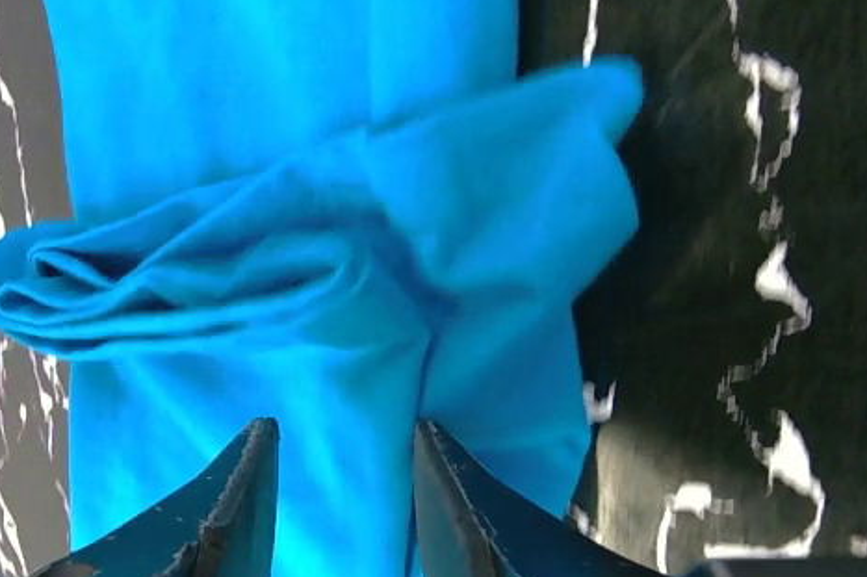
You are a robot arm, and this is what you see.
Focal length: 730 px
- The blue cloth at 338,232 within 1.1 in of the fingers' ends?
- Nope
